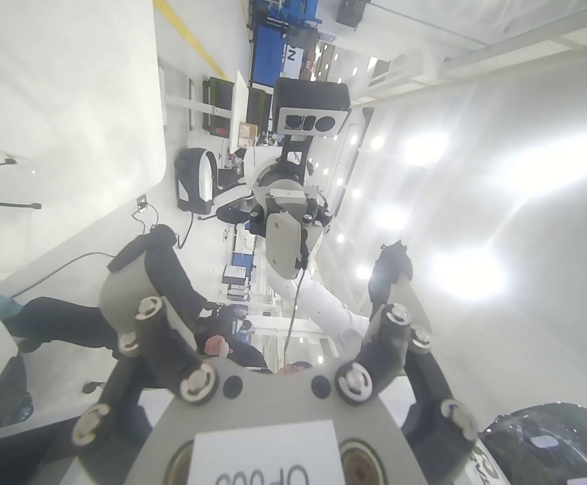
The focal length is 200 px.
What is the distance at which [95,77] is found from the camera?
264 millimetres

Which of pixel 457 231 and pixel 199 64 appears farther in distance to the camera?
pixel 457 231

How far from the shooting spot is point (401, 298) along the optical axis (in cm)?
8.8

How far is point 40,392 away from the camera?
960 mm

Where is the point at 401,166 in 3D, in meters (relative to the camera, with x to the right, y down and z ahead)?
(2.720, -1.697, 4.646)

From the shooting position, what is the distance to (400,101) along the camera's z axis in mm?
4812

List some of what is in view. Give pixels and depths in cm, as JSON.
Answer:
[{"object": "white sticker", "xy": [266, 450], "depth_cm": 4.8}]

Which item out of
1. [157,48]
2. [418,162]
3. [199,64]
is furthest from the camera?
[418,162]

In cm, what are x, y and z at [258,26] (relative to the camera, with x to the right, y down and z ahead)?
(-50.9, -466.3, 445.5)

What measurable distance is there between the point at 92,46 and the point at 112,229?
134.8cm

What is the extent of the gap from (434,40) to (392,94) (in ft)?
3.389

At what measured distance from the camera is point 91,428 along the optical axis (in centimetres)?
5.4

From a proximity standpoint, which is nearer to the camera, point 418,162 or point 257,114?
point 257,114

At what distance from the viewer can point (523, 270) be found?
3183mm

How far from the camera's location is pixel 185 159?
80.69 inches

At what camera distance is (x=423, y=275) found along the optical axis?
13.936ft

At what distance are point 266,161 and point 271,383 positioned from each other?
0.958ft

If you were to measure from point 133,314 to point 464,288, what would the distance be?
505.0 cm
